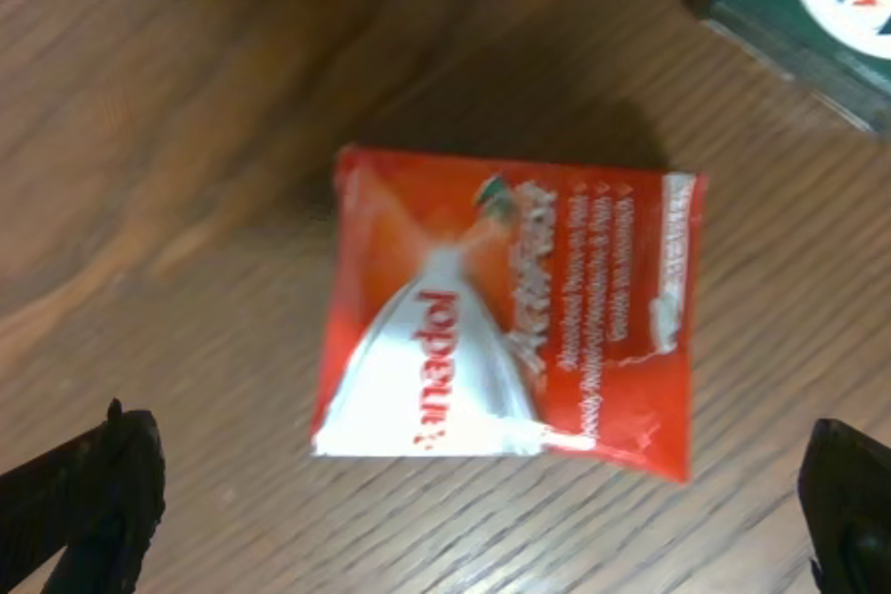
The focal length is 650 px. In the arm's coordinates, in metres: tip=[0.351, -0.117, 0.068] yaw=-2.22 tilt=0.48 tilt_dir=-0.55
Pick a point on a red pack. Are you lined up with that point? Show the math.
Red pack: pixel (511, 315)
Going straight down, the gripper lands at: (491, 405)
Offset right in the picture: about 0.004 m
Offset up in the picture: about 0.019 m
Picture right, in the arm's axes = (cos(yaw), sin(yaw)) = (cos(-2.22), sin(-2.22)) = (-0.605, -0.797)
Picture up, in the arm's axes = (-sin(yaw), cos(yaw)) = (0.797, -0.605)
Move = offset right * picture right + offset up * picture up = 0.004 * (-0.605, -0.797) + 0.019 * (0.797, -0.605) = (0.013, -0.015) m
Goal = tip + move = (0.351, -0.117) + (0.013, -0.015) = (0.364, -0.132) m
Length of the move = sqrt(0.013^2 + (-0.015)^2) = 0.01985 m
Lined up (within 0.02 m)? 0.01985 < 0.02, so yes
